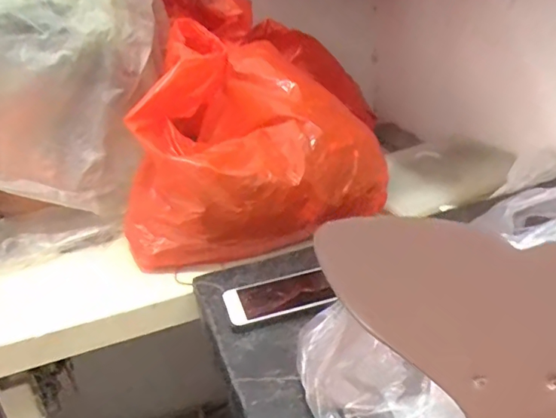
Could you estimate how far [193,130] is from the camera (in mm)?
736

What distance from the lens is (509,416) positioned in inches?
6.04

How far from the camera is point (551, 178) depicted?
2.447ft

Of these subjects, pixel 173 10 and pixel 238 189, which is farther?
pixel 173 10

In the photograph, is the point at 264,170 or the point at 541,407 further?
the point at 264,170

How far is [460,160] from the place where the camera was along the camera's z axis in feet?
2.699

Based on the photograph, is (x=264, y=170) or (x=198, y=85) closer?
(x=264, y=170)

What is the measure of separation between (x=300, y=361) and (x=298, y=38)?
0.713m

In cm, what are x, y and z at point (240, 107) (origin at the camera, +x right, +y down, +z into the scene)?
(-5.6, -15.2, 75.0)

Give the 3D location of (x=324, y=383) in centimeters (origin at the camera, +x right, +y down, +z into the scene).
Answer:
(3.4, 13.0, 37.1)

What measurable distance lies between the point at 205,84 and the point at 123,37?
0.130m

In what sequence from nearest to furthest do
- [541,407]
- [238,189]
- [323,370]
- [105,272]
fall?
[541,407] < [323,370] < [238,189] < [105,272]

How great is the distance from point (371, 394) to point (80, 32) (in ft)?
1.931

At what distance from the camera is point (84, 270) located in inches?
28.92

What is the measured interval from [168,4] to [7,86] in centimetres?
27.9

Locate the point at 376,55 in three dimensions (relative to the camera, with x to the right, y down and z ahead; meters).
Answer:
(0.220, -0.343, 1.120)

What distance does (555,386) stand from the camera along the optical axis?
15.0cm

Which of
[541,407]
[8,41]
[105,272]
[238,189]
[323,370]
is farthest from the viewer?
[105,272]

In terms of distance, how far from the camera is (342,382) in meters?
0.356

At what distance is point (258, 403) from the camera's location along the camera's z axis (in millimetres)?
417

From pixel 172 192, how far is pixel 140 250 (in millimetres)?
108

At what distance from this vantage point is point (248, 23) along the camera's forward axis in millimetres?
823

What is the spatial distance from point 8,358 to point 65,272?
0.649ft
